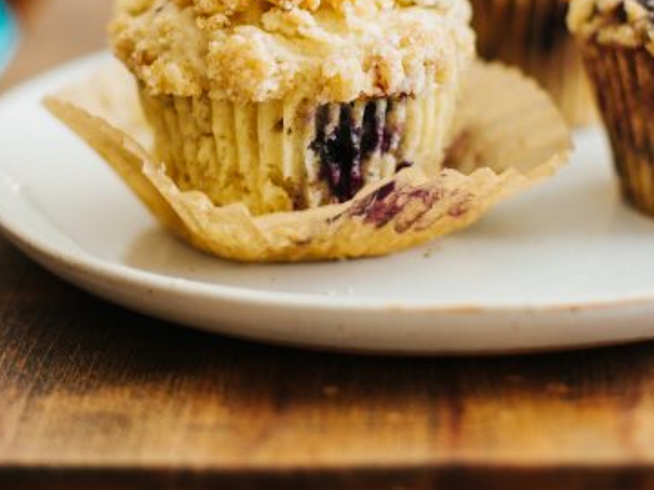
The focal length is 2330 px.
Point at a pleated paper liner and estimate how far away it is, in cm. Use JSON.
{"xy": [360, 224], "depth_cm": 45.1}
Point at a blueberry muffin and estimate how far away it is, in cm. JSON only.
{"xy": [295, 60], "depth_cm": 45.4}
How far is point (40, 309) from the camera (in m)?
0.456
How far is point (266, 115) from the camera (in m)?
0.460
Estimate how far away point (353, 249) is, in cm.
45.8
